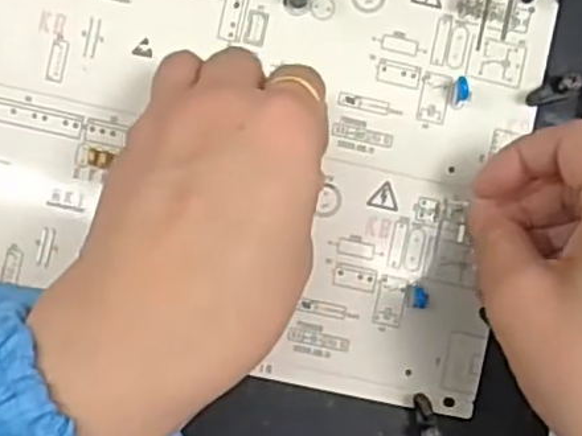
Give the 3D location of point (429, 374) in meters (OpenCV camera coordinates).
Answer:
(0.055, 0.063, 0.330)

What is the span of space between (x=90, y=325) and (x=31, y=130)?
0.410 ft

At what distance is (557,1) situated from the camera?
337 millimetres

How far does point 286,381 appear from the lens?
1.072 feet

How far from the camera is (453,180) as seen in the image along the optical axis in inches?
13.11

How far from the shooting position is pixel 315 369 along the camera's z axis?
12.87 inches

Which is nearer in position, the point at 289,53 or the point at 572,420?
the point at 572,420

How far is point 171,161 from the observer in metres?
0.245

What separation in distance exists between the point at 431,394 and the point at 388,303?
40mm

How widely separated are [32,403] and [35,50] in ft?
0.525

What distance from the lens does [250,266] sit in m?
0.237

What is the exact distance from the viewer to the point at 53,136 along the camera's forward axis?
1.077 feet

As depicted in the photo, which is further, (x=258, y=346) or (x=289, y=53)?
(x=289, y=53)

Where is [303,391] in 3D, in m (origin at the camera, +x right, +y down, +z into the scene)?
(0.005, 0.069, 0.327)

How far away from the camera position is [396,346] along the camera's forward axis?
12.99 inches

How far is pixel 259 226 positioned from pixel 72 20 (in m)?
0.142

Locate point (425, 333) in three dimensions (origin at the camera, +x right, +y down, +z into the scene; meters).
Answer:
(0.054, 0.046, 0.331)

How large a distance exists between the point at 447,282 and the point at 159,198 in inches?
5.44

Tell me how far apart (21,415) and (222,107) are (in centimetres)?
10.2

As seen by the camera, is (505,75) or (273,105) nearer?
(273,105)

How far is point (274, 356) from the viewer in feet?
1.076
